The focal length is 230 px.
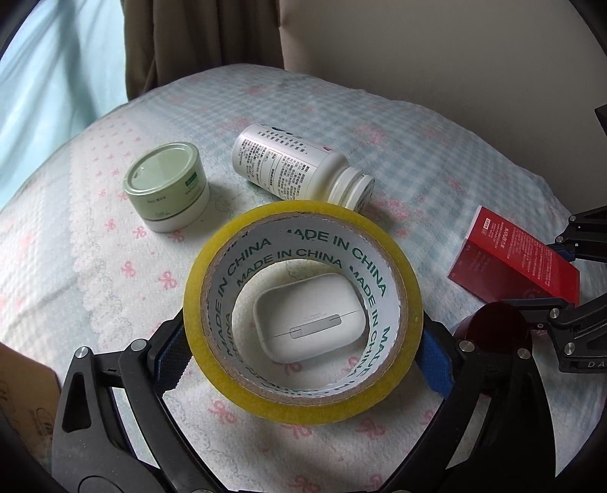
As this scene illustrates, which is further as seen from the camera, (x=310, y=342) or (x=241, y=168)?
(x=241, y=168)

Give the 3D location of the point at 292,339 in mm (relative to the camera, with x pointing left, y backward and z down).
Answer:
(6, -105, 52)

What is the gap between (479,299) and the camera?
0.417ft

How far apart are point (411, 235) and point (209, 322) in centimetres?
14.6

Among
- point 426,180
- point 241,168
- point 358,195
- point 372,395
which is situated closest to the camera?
point 372,395

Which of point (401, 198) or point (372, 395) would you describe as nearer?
point (372, 395)

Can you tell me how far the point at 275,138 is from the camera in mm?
158

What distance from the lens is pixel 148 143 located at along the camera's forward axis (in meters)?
0.242

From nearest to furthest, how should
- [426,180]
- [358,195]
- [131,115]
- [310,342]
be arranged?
1. [310,342]
2. [358,195]
3. [426,180]
4. [131,115]

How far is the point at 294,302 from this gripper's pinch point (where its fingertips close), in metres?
0.015

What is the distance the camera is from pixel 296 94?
319 millimetres

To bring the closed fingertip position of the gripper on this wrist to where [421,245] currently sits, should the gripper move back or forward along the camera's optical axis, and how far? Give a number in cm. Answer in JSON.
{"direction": "forward", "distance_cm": 2.5}

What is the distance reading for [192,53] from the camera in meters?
0.462

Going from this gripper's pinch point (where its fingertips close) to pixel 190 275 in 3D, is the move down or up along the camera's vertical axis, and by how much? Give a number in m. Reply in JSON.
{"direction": "up", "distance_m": 0.017}

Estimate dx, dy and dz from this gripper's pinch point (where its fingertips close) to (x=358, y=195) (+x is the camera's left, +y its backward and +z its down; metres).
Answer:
(-0.034, -0.009, -0.057)

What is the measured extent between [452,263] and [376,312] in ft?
0.283

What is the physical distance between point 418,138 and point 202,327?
287 mm

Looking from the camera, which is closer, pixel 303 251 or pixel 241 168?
pixel 303 251

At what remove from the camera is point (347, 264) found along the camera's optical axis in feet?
0.377

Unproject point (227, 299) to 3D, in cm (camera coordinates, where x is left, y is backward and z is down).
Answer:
(3.6, -10.1, 3.1)

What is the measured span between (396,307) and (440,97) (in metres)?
0.538

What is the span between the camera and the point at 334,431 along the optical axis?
0.086 meters

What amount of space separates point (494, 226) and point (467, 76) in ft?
1.483

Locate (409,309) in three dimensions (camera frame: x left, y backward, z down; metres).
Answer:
(-0.043, -0.084, 0.031)

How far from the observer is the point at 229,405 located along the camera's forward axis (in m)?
0.094

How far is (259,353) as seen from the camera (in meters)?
0.114

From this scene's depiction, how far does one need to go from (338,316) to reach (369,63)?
0.611m
